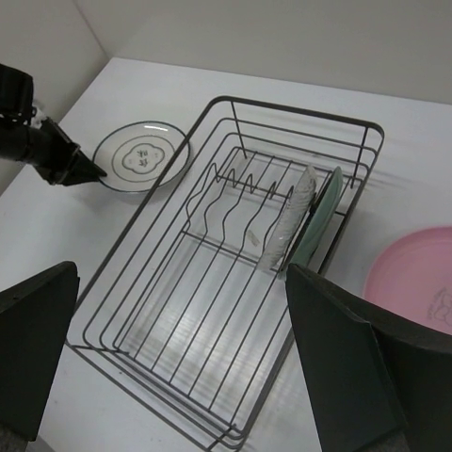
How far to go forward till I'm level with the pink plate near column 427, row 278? 15.2 centimeters ahead.
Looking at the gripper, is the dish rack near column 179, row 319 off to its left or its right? Pretty sure it's left.
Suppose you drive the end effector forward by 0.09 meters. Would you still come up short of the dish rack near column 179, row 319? yes
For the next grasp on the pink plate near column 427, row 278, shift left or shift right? Right, judging by the image.
